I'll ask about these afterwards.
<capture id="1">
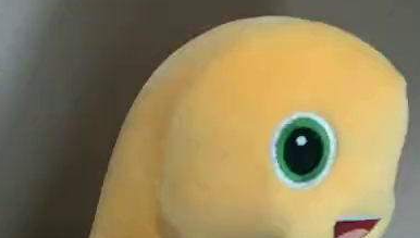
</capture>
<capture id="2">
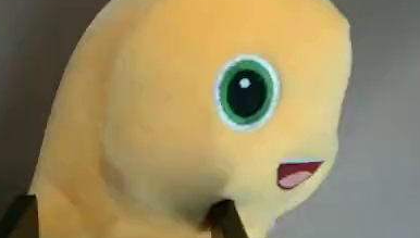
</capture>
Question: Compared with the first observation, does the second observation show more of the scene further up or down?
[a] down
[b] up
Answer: [a]

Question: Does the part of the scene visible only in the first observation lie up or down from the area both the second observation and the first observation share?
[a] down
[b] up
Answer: [b]

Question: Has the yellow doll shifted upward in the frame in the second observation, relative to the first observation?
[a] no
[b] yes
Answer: [b]

